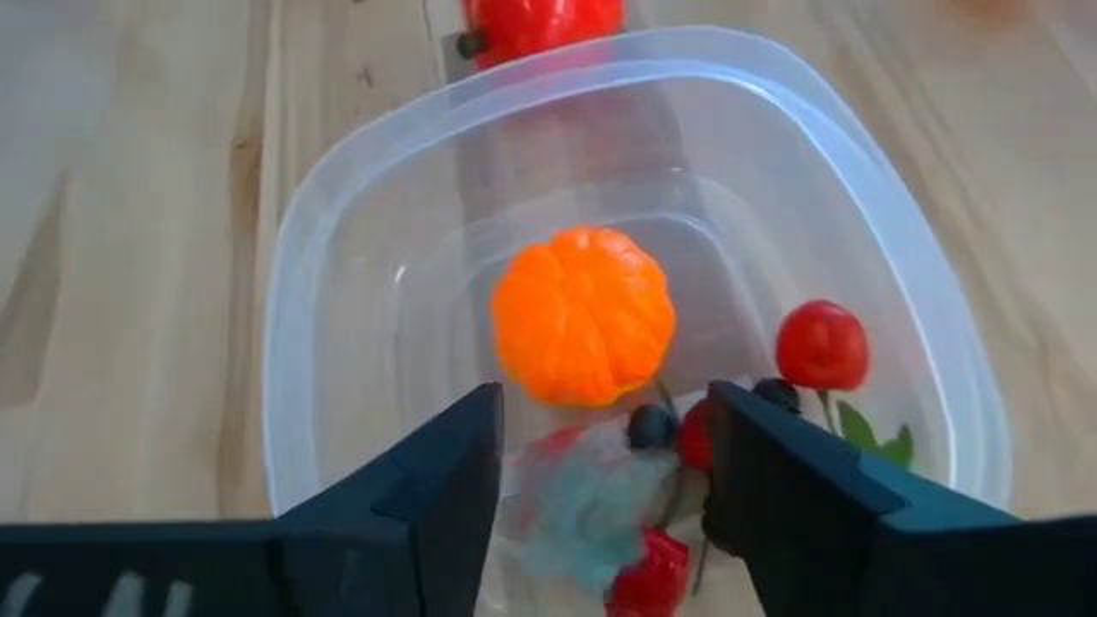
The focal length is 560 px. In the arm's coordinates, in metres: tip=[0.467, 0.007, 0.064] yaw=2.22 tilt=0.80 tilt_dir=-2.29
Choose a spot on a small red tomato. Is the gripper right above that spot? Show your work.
Small red tomato: pixel (823, 343)
Where the gripper would land: (637, 461)
Gap right in the picture ≈ 0.053 m
Gap up in the picture ≈ 0.027 m
Picture right, in the arm's axes = (cos(yaw), sin(yaw)) = (cos(2.22), sin(2.22)) = (-0.605, 0.797)
Picture up, in the arm's axes = (-sin(yaw), cos(yaw)) = (-0.797, -0.605)
Move = gap right × picture right + gap up × picture up = 0.053 × (-0.605, 0.797) + 0.027 × (-0.797, -0.605) = (-0.054, 0.026) m
Target = tip + move = (0.467, 0.007) + (-0.054, 0.026) = (0.413, 0.033) m
Length of the move = √((-0.054)² + 0.026²) = 0.060 m
Lined up (within 0.02 m)? 0.060 ≥ 0.02, so no
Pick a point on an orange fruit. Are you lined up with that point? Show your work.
Orange fruit: pixel (583, 317)
Where the gripper would land: (637, 461)
Gap right in the picture ≈ -0.010 m
Gap up in the picture ≈ 0.031 m
Picture right, in the arm's axes = (cos(yaw), sin(yaw)) = (cos(2.22), sin(2.22)) = (-0.605, 0.797)
Picture up, in the arm's axes = (-sin(yaw), cos(yaw)) = (-0.797, -0.605)
Move = gap right × picture right + gap up × picture up = -0.010 × (-0.605, 0.797) + 0.031 × (-0.797, -0.605) = (-0.019, -0.027) m
Target = tip + move = (0.467, 0.007) + (-0.019, -0.027) = (0.448, -0.020) m
Length of the move = √((-0.019)² + (-0.027)²) = 0.033 m
Lined up (within 0.02 m)? 0.033 ≥ 0.02, so no
